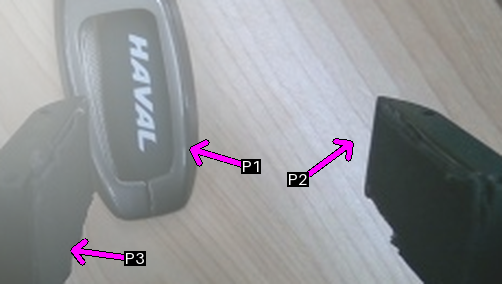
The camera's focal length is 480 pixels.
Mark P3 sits 8 centimeters from the camera.
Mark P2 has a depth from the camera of 18 centimeters.
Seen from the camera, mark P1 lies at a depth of 15 centimeters.
